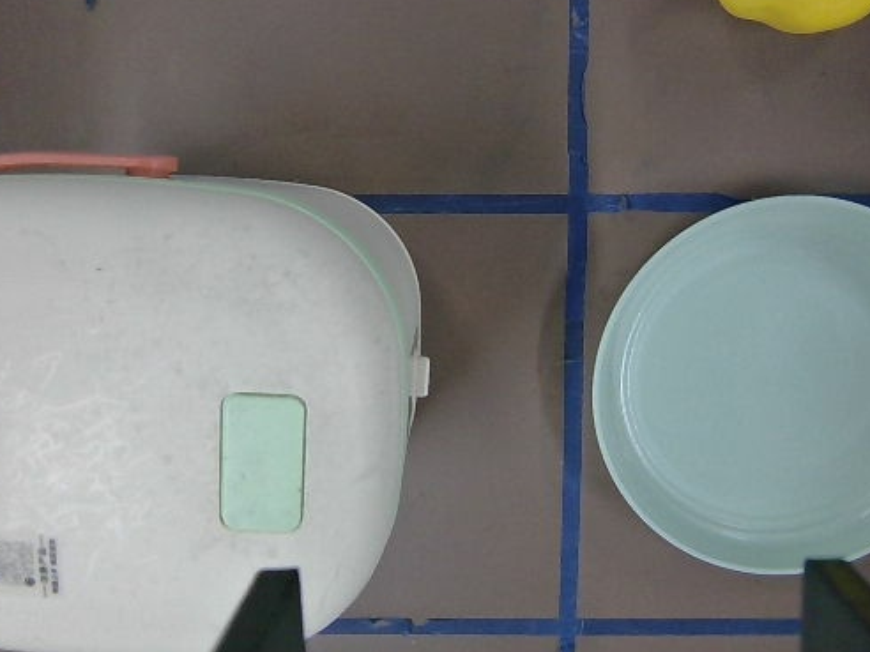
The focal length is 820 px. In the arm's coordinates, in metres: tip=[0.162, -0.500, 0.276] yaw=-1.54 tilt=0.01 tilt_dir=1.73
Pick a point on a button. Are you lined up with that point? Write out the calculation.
Button: pixel (264, 426)
Spot straight below the gripper: (517, 343)
Offset right in the image: about -0.083 m
Offset up in the image: about 0.007 m, ignoring height (the point only appears below the landing spot because of the viewpoint)
Image right, in the arm's axes = (cos(yaw), sin(yaw)) = (cos(-1.54), sin(-1.54)) = (0.031, -1.000)
Image up, in the arm's axes = (-sin(yaw), cos(yaw)) = (1.000, 0.031)
Move = offset right * image right + offset up * image up = -0.083 * (0.031, -1.000) + 0.007 * (1.000, 0.031) = (0.004, 0.083) m
Goal = tip + move = (0.162, -0.500) + (0.004, 0.083) = (0.166, -0.417) m
Distance to move = sqrt(0.004^2 + 0.083^2) = 0.083 m
Lined up (within 0.02 m)? 0.083 >= 0.02, so no
